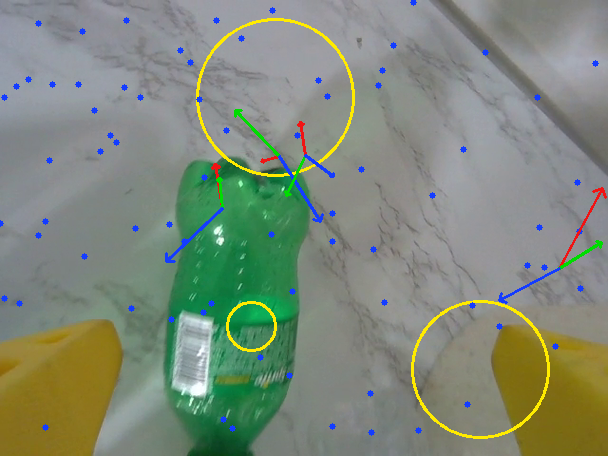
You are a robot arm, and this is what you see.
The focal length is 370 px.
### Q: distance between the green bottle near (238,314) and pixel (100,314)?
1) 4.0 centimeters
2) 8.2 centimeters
2) 8.2 centimeters

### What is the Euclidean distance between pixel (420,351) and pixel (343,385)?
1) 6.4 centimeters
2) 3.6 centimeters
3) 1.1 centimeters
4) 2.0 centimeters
1) 6.4 centimeters

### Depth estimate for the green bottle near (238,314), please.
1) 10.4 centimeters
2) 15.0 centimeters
2) 15.0 centimeters

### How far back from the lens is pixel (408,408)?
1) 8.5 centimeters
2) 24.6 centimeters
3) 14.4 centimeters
2) 24.6 centimeters

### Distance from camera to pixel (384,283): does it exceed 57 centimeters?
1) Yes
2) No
2) No

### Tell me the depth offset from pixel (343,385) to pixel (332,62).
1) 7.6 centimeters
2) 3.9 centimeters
2) 3.9 centimeters

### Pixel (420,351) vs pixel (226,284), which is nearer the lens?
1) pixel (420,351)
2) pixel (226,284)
2) pixel (226,284)

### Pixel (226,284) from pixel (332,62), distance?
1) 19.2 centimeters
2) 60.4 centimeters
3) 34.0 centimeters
1) 19.2 centimeters

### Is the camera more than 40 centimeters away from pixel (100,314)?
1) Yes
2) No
2) No

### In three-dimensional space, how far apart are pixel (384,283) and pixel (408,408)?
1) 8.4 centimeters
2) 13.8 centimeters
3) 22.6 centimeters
1) 8.4 centimeters

